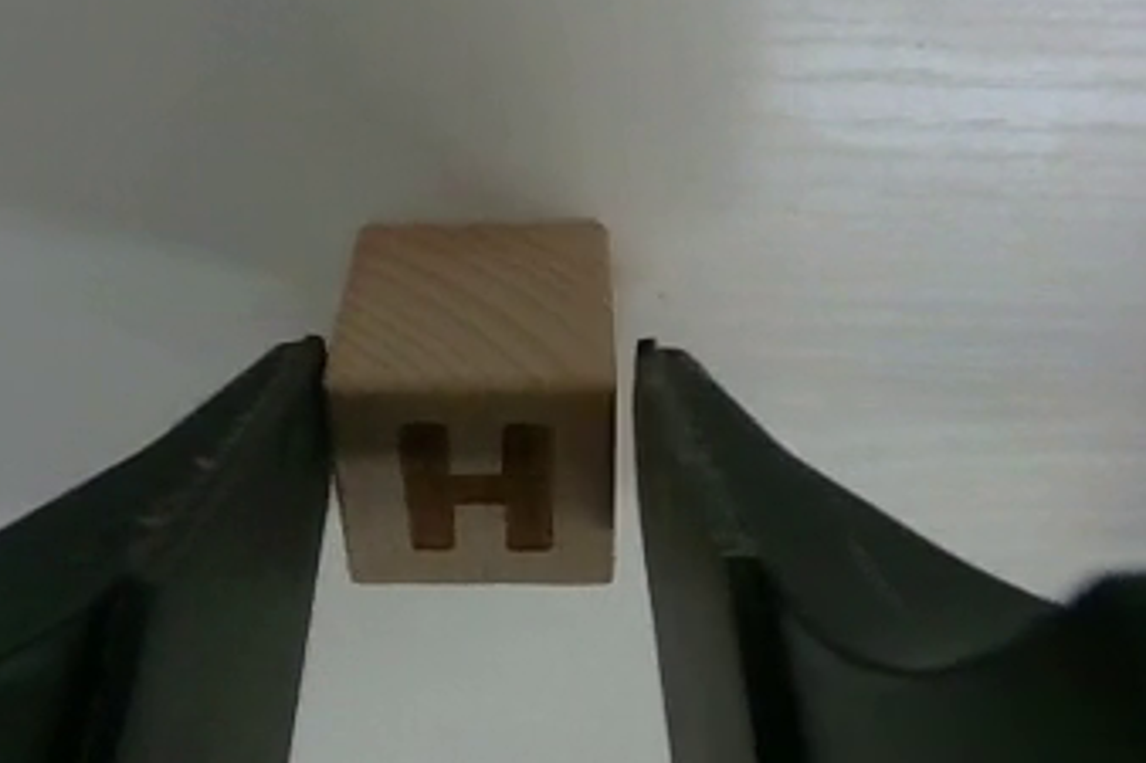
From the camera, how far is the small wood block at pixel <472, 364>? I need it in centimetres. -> 13 cm.
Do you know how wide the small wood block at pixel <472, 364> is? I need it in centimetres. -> 3 cm.
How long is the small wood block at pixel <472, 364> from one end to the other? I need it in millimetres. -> 39 mm.
